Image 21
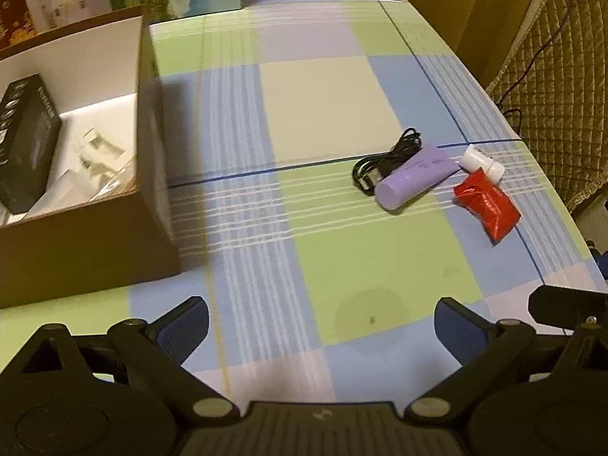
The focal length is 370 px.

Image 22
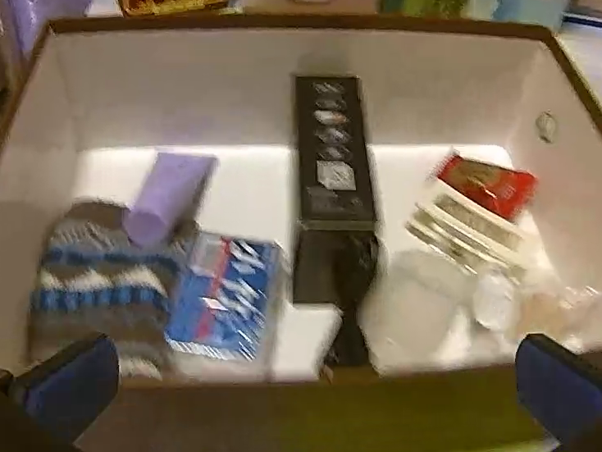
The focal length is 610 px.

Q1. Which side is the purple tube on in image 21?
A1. Right

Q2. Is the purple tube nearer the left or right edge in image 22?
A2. Left

